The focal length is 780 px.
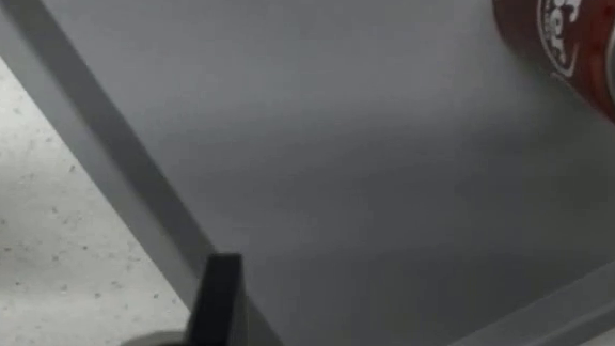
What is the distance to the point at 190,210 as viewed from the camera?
32.5cm

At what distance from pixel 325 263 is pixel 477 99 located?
0.10 meters

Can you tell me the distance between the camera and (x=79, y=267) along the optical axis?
33.4 cm

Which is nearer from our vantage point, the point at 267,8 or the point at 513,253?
the point at 267,8

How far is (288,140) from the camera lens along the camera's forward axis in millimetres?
317

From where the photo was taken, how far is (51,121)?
0.957 feet

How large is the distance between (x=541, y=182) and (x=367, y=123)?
3.15 inches

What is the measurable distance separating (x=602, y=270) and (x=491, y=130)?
0.286 feet

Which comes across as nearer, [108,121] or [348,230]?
[108,121]

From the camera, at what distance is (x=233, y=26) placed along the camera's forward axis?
0.30 meters

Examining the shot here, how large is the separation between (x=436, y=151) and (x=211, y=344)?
21.4cm

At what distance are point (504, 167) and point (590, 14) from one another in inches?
4.80

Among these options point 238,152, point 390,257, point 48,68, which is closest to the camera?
point 48,68

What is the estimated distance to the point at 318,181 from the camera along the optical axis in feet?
1.06

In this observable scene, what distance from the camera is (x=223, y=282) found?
5.64 inches

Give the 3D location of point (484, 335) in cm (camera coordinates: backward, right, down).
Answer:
(-35.4, 8.1, 7.4)

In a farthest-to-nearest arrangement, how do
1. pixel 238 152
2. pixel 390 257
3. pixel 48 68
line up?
pixel 390 257 > pixel 238 152 > pixel 48 68

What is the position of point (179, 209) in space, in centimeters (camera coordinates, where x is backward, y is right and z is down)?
(-32.1, -5.3, 1.5)

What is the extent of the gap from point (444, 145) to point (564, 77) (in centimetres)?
8.6

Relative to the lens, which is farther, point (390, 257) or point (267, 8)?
point (390, 257)

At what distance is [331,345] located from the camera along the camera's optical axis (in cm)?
35.4

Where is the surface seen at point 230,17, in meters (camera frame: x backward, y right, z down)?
(-0.297, -0.029, -0.059)

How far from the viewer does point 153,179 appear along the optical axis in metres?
0.31
